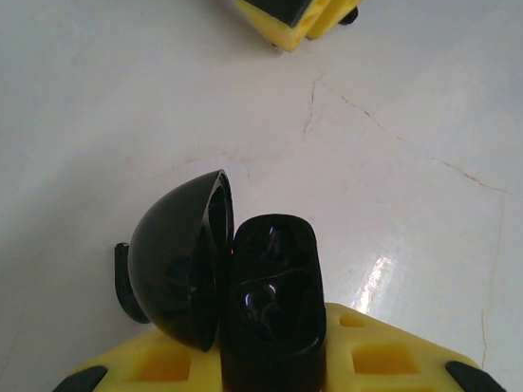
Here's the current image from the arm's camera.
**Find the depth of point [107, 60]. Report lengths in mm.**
It's about 176 mm away.

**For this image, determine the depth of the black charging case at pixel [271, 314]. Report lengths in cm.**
The black charging case at pixel [271, 314] sits about 7.5 cm away.

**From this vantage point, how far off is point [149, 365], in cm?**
6.8 cm, roughly.

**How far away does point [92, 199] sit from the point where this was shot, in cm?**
Close to 15.5 cm.

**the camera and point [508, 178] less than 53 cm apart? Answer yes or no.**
yes

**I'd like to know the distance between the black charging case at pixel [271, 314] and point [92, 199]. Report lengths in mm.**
About 110 mm, straight-line.

